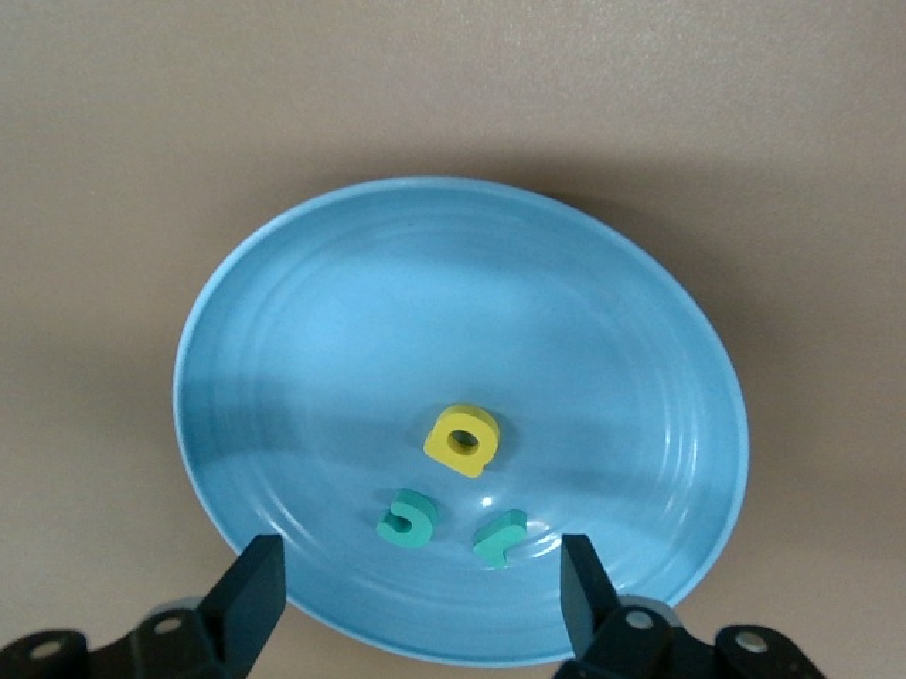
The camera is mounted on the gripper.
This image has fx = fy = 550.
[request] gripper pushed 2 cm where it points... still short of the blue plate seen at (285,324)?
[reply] yes
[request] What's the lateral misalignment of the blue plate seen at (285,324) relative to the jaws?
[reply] left: 0.052 m
